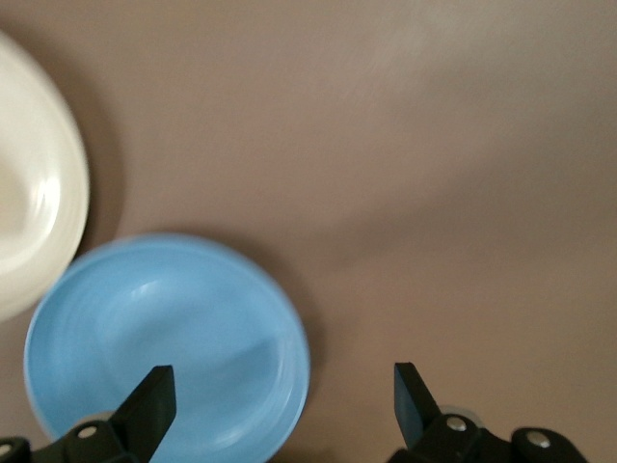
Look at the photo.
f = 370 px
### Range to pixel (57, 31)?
241 mm

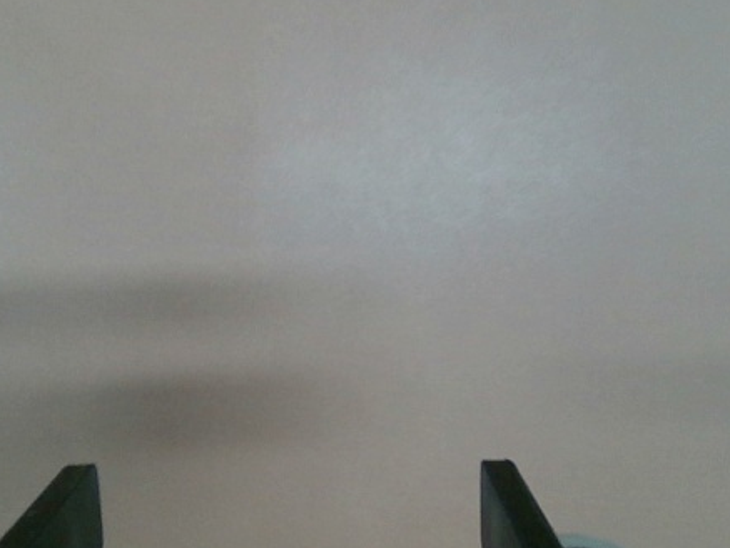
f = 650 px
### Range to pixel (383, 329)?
427 mm

